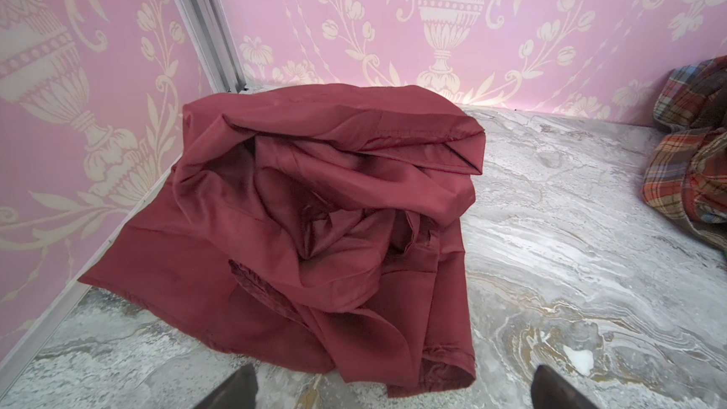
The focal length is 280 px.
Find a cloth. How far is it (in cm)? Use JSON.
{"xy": [291, 251], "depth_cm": 16.0}
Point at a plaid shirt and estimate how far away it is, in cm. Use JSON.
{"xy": [723, 172], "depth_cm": 25.2}
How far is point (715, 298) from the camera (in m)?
0.24
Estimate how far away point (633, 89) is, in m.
0.40
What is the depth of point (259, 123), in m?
0.14
